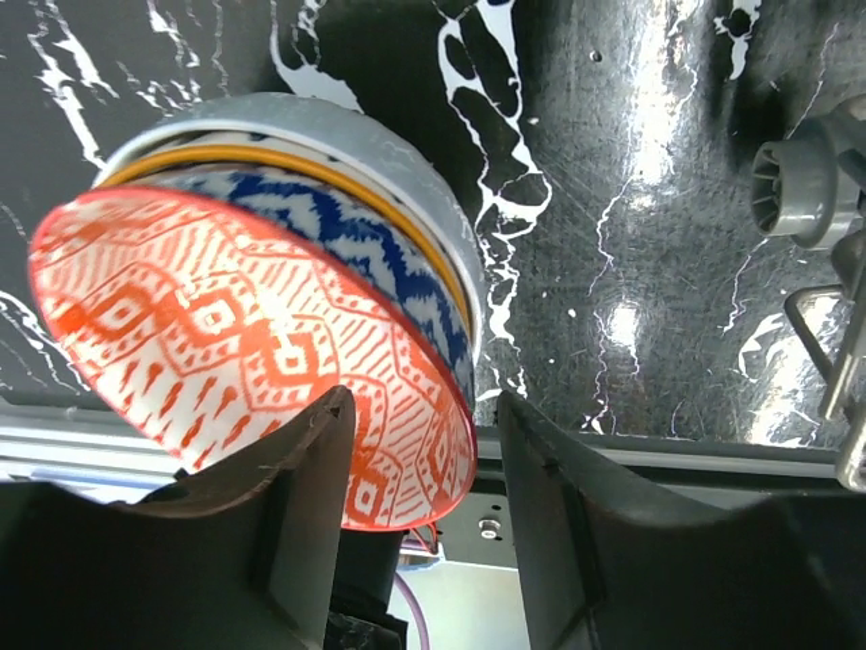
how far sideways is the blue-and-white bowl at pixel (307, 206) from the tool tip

left by 2.4 cm

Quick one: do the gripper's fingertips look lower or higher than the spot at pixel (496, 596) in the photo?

higher

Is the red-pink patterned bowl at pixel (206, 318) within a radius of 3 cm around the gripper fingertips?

no

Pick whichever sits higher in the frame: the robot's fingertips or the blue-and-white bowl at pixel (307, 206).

the blue-and-white bowl at pixel (307, 206)

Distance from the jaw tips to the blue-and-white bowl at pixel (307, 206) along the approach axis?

approx. 0.6 cm

